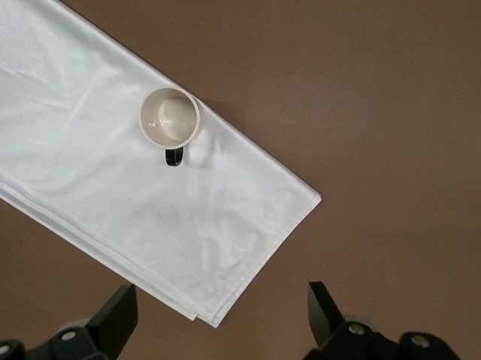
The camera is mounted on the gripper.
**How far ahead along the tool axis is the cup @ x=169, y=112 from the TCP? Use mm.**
375

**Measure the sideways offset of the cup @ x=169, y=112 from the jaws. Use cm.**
left: 11.6

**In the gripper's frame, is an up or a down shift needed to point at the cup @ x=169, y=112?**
up

